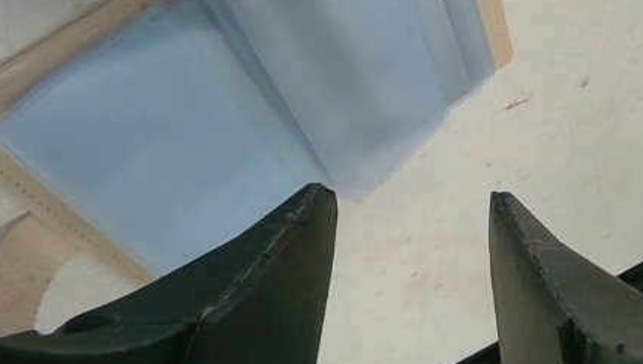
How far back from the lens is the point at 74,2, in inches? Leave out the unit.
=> 6.7
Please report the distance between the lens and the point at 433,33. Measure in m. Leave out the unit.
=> 0.212
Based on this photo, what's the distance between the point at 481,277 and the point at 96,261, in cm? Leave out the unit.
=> 20.6
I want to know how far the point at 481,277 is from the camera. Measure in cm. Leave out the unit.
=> 35.3
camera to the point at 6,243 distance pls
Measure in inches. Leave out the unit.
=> 8.0
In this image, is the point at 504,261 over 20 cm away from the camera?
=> No.
